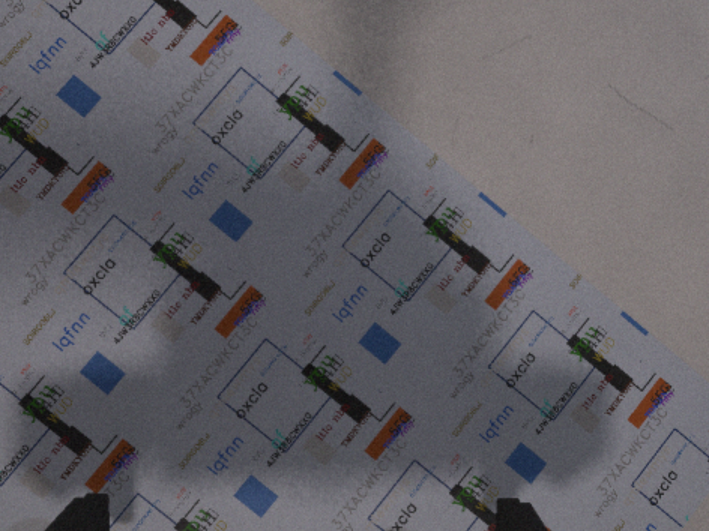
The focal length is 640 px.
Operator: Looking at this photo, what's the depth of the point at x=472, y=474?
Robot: 0.201 m.
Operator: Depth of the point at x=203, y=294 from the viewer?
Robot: 0.195 m.
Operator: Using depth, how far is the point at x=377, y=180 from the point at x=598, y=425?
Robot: 0.103 m.
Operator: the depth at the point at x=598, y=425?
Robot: 0.203 m.
